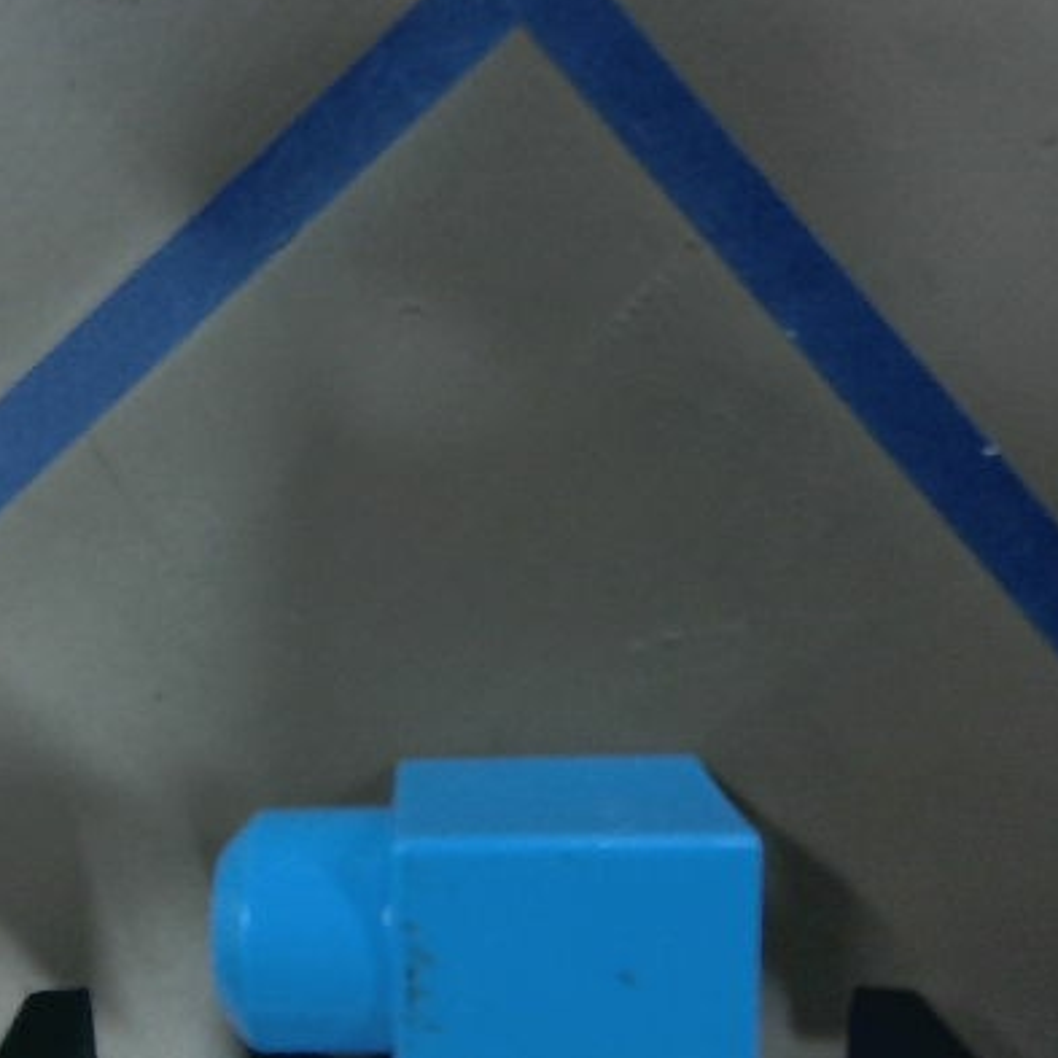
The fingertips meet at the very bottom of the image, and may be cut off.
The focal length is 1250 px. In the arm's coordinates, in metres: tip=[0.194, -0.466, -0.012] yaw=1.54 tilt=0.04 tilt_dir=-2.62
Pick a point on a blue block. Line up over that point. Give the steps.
Blue block: pixel (580, 938)
Spot straight below the gripper: (480, 1012)
Offset right in the picture: about 0.009 m
Offset up in the picture: about 0.023 m
Picture right, in the arm's axes = (cos(yaw), sin(yaw)) = (cos(1.54), sin(1.54)) = (0.031, 1.000)
Picture up, in the arm's axes = (-sin(yaw), cos(yaw)) = (-1.000, 0.031)
Move = offset right * picture right + offset up * picture up = 0.009 * (0.031, 1.000) + 0.023 * (-1.000, 0.031) = (-0.023, 0.010) m
Goal = tip + move = (0.194, -0.466) + (-0.023, 0.010) = (0.171, -0.456) m
Length of the move = sqrt((-0.023)^2 + 0.010^2) = 0.025 m
Already lined up (within 0.02 m)? 0.025 >= 0.02, so no
